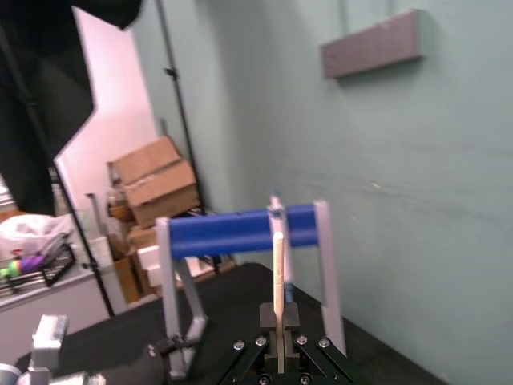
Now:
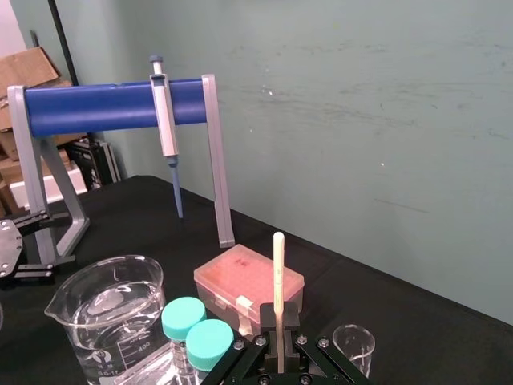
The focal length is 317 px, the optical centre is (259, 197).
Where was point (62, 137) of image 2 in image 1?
[180, 206]
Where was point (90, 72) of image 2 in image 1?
[203, 153]
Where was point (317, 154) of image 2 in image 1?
[431, 251]
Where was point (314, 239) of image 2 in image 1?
[431, 340]
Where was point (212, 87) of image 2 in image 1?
[325, 212]
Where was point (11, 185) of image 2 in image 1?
[139, 251]
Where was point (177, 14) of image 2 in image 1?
[282, 111]
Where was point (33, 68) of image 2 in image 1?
[161, 153]
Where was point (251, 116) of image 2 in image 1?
[355, 205]
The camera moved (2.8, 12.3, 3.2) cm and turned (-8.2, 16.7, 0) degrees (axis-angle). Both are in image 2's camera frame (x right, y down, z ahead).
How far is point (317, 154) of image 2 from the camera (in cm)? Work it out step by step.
Match in image 1: (431, 251)
Lens distortion: small
With the camera's turn undone = (431, 251) rotated by (8.2, -16.7, 0) degrees = (324, 202)
Parallax in y = 202 - 154 = 48 px
Pixels from centre = 202 - 197 = 5 px
Depth = (focal length × move down - pixels from centre × move ahead) / parallax = (317 × 12.3 - 5 × 3.2) / 48 = (3899.1 - 16) / 48 = 3883.1 / 48 = 80.9 cm
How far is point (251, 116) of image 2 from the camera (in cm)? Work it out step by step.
Match in image 1: (355, 205)
Lens distortion: small
With the camera's turn undone = (355, 205) rotated by (8.2, -16.7, 0) degrees = (260, 160)
Parallax in y = 160 - 116 = 44 px
Pixels from centre = 160 - 197 = -37 px
Depth = (focal length × move down - pixels from centre × move ahead) / parallax = (317 × 12.3 - (-37) × 3.2) / 44 = (3899.1 - (-118.4)) / 44 = 4017.5 / 44 = 91.3 cm
